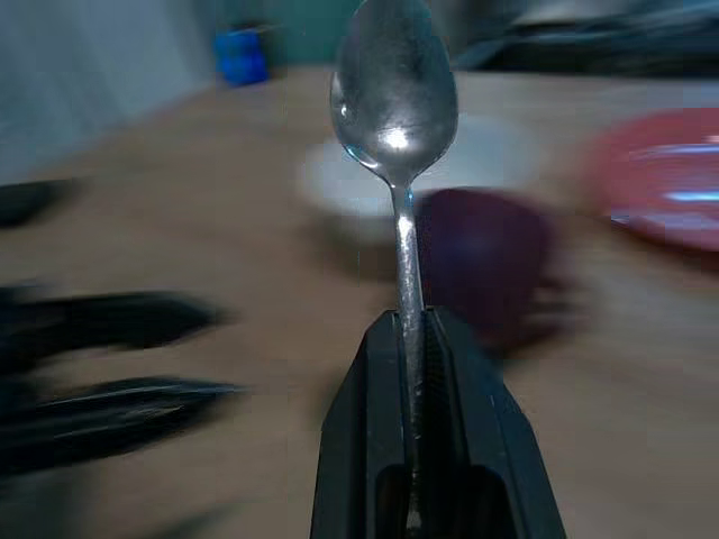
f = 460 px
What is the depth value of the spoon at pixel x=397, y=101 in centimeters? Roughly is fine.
13

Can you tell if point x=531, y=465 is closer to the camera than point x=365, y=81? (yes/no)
Yes

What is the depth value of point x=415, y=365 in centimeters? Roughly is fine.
9

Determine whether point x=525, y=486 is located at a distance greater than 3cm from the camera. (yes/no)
Yes

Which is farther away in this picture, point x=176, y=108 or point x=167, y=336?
point x=176, y=108

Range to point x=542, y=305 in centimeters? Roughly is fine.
24

